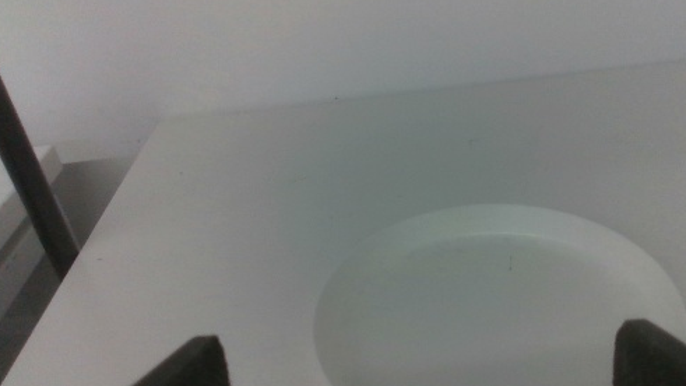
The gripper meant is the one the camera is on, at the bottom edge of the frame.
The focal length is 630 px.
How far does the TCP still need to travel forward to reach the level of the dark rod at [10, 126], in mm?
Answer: Close to 268 millimeters.
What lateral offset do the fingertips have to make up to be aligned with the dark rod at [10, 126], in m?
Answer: Approximately 0.237 meters to the left.
